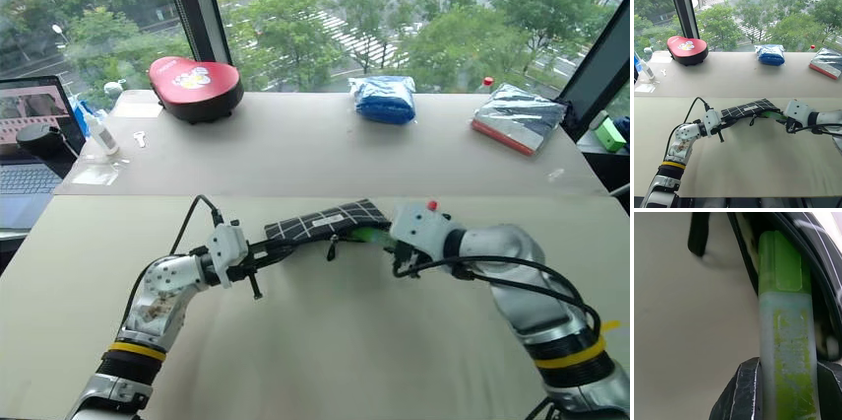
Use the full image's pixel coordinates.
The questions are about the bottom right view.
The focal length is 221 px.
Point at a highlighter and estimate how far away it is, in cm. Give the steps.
Location: (787, 352)
Endpoints: (760, 354), (815, 352)
Apparent span = sqrt((815 - 760)^2 + (354 - 352)^2) = 55 px
Actual span: about 2.3 cm
Depth = focal length * actual span / apparent span = 221 * 2.3 / 55 = 9.2 cm
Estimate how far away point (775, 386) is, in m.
0.09
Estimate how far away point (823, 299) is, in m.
0.10
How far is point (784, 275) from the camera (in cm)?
9.6
